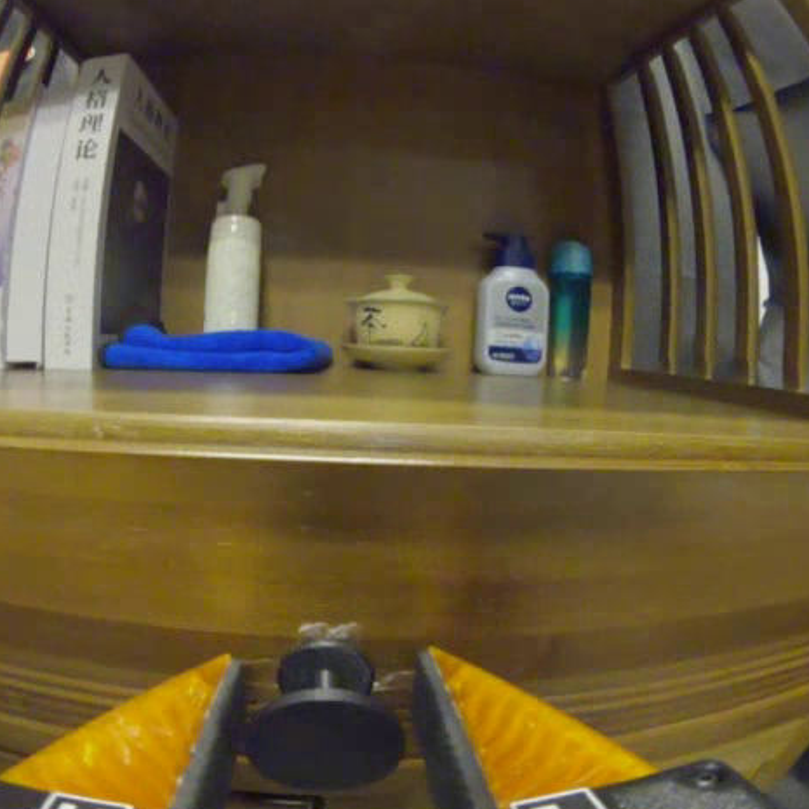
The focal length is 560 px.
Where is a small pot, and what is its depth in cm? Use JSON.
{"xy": [395, 315], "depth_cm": 40.0}
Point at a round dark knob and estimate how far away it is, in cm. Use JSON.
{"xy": [326, 742], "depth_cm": 11.4}
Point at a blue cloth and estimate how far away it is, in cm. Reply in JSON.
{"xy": [148, 350], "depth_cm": 33.4}
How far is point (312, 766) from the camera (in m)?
0.11
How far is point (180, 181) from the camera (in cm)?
44.9
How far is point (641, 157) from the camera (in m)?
0.39
